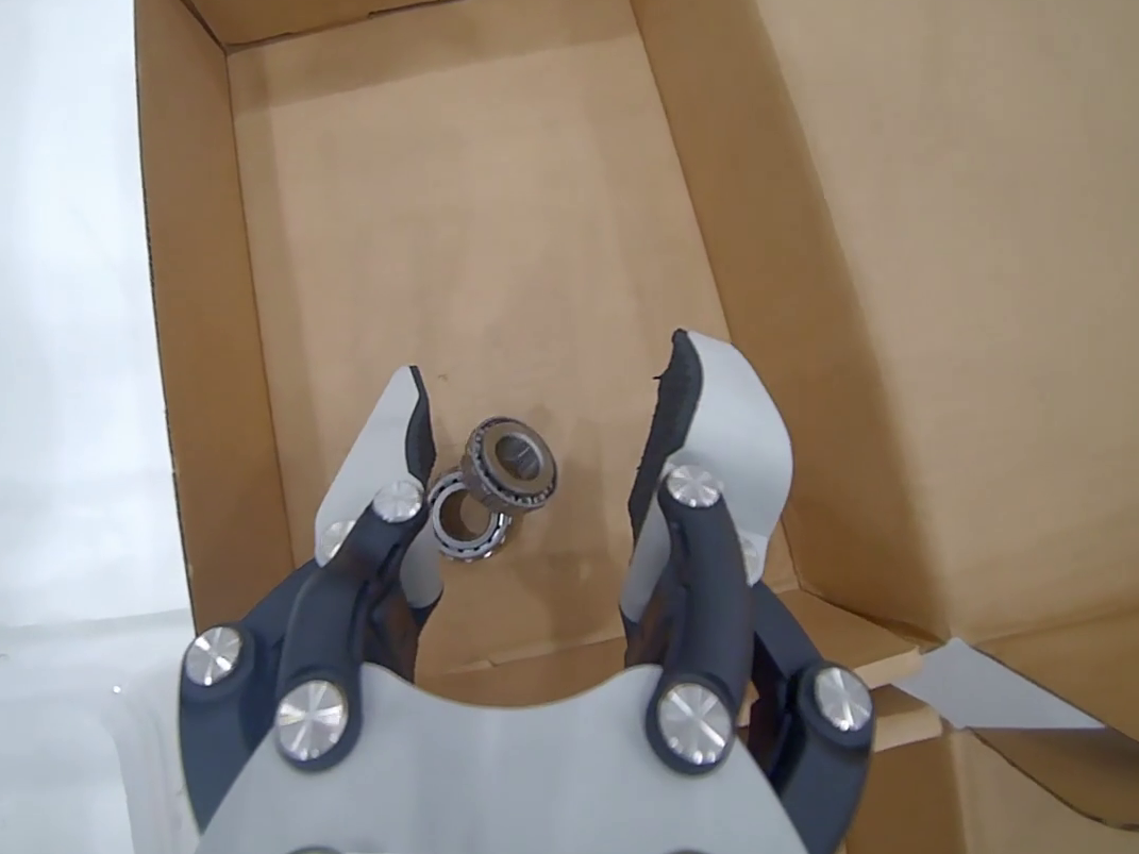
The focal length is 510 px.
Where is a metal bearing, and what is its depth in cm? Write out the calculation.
Location: (507, 464)
Opposite edges: (469, 439), (550, 497)
Size in pixels = sqrt((550 - 469)^2 + (497 - 439)^2) = 100 px
Physical size: about 3.6 cm
Depth = focal length * physical size / size in pixels = 510 * 3.6 / 100 = 18.4 cm
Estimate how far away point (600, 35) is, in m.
0.23
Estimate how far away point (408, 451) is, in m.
0.10
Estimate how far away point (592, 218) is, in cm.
22.2
